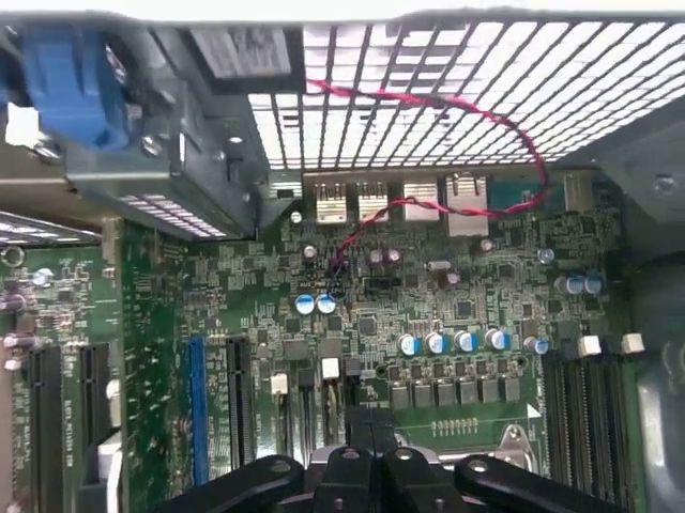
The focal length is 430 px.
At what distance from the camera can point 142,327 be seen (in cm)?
12.9

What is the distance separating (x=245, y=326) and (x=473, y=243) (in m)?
0.111

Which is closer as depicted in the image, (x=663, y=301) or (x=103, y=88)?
(x=103, y=88)

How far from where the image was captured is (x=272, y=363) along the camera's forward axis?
18.9cm

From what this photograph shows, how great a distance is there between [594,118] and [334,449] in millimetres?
120

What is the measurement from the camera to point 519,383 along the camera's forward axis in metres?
0.196

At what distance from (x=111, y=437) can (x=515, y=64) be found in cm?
14.8

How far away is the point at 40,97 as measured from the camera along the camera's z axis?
0.067 m

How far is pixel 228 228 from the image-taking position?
0.162 m

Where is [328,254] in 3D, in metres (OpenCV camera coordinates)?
(-0.006, -0.004, 0.192)

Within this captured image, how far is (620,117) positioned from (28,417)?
246 mm

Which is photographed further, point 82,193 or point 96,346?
point 96,346

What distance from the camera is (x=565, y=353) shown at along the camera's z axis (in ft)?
0.591

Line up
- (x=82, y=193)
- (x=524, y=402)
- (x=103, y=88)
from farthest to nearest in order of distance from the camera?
(x=524, y=402), (x=82, y=193), (x=103, y=88)

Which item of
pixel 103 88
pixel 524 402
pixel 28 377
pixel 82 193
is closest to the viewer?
pixel 103 88

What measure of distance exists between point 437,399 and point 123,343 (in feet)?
0.432

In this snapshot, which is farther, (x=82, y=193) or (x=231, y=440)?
(x=231, y=440)

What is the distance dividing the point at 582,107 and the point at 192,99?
3.88 inches

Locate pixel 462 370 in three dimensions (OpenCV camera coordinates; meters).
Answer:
(0.056, 0.049, 0.194)

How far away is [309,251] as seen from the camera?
0.182 metres

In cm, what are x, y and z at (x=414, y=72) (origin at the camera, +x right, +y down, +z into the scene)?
(1.5, -3.8, 8.4)

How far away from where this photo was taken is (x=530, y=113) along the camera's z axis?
0.113 metres

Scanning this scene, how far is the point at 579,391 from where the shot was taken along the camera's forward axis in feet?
0.641
